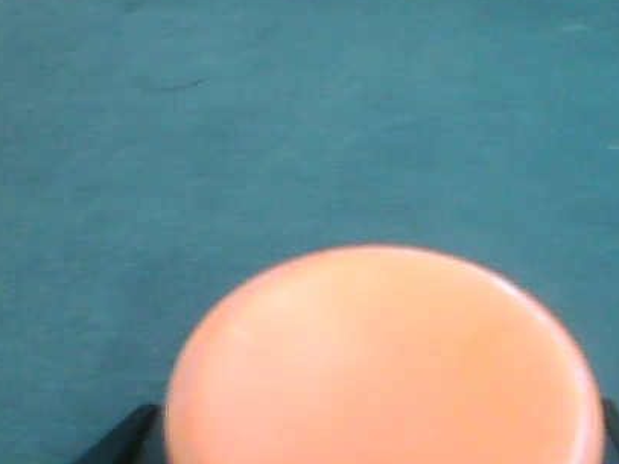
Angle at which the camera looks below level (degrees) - 45 degrees
